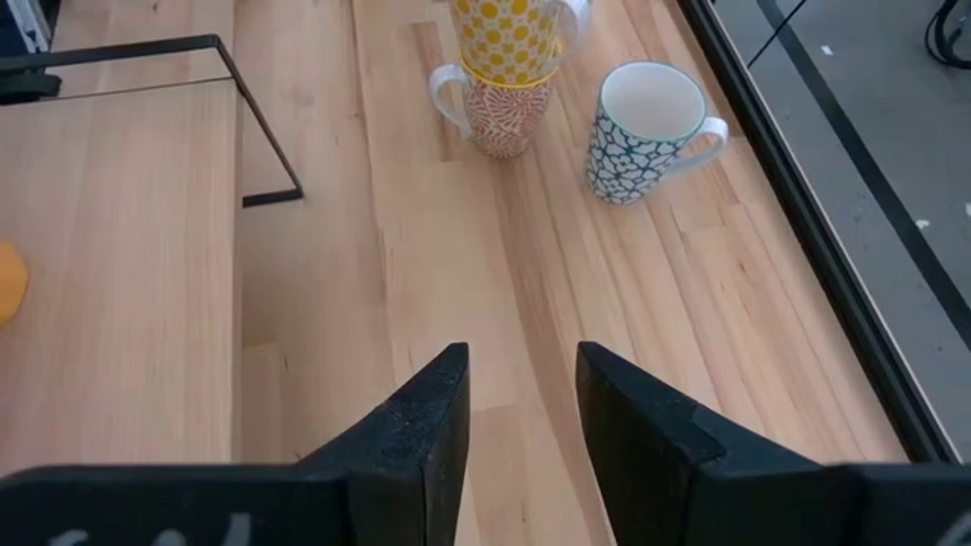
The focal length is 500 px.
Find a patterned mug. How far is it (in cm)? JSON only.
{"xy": [653, 119], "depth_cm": 41.1}
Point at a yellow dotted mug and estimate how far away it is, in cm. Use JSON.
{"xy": [507, 28], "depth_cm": 35.1}
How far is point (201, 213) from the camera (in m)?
0.294
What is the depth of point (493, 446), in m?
0.386
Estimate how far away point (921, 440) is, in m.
0.380
